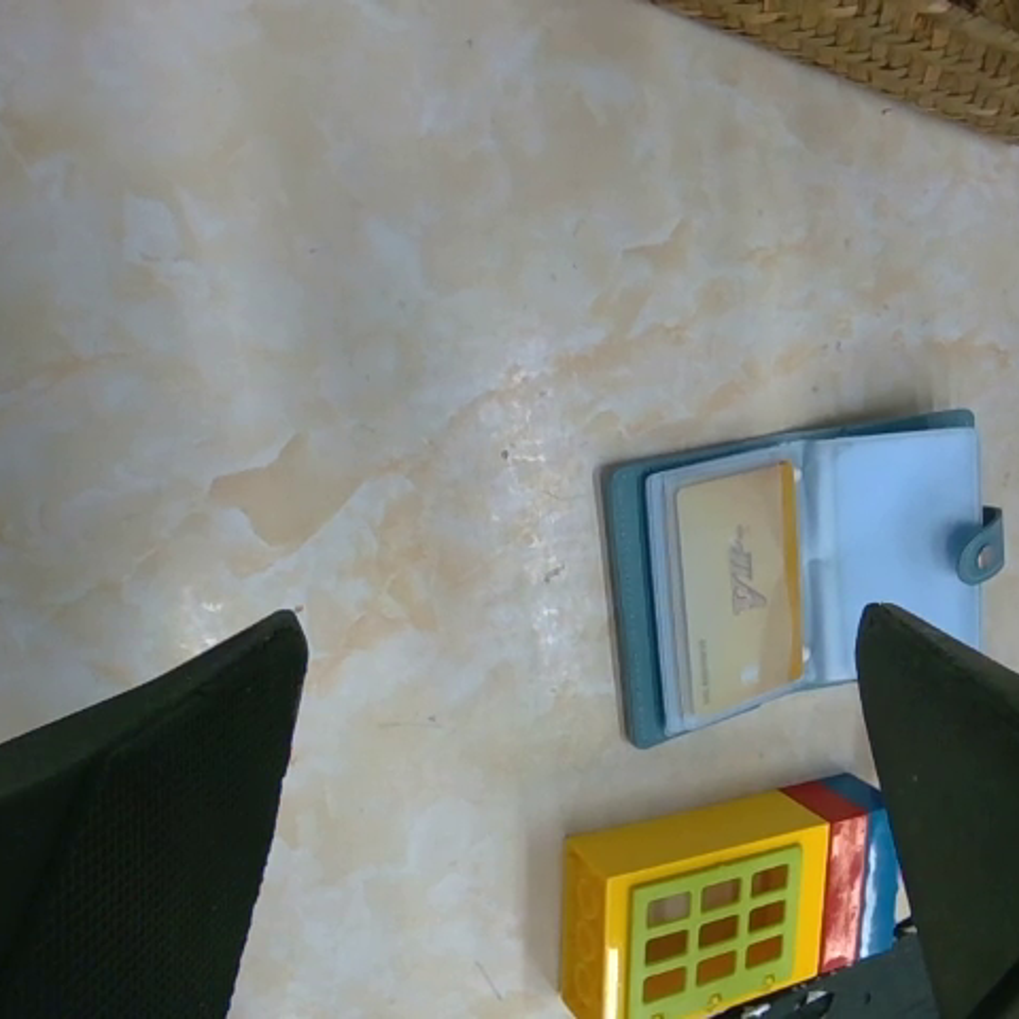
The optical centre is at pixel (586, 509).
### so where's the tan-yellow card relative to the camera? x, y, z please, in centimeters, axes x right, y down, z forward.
5.4, 0.0, 32.9

